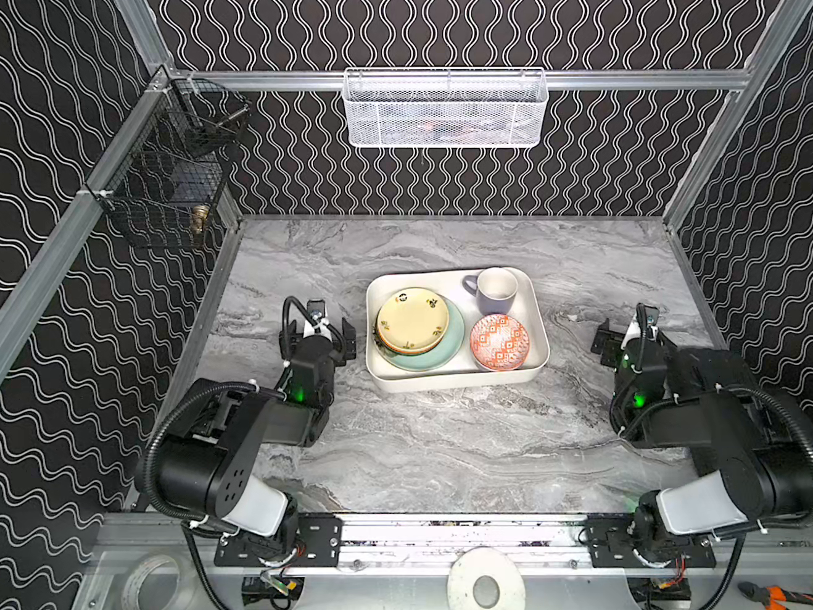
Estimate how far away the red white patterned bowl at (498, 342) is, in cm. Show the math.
Endpoints: (478, 321), (519, 362)
True span ≈ 11.7 cm
Apparent span = √((519 - 478)² + (362 - 321)²) = 58 px
Focal length ≈ 460 px
Depth = focal length × true span / apparent span = 460 × 11.7 / 58 = 92.8 cm
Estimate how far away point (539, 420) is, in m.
0.893
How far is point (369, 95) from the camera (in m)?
0.952
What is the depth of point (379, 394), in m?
0.919
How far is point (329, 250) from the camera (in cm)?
115.9
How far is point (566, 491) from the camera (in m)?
0.814
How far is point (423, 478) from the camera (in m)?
0.828
